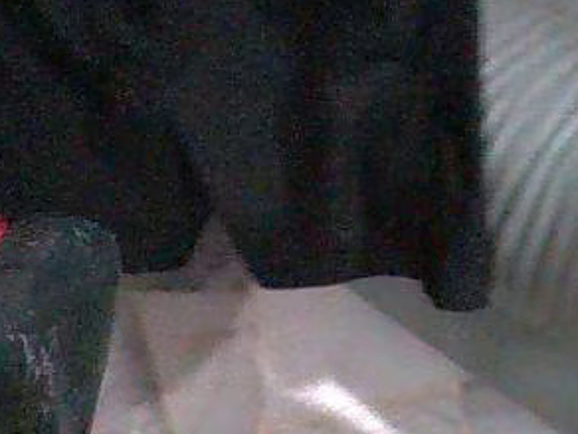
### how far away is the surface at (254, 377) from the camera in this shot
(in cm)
Close to 92.4 centimeters.

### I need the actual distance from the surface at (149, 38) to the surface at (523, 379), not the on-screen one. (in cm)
Just about 50.0 centimeters.

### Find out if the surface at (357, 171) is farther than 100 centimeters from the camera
no

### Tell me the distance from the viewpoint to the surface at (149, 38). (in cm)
It's roughly 54.3 centimeters from the lens.

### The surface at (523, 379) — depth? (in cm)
Roughly 79.4 centimeters from the viewpoint.

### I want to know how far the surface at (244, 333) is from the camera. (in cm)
Looks like 96.7 centimeters.

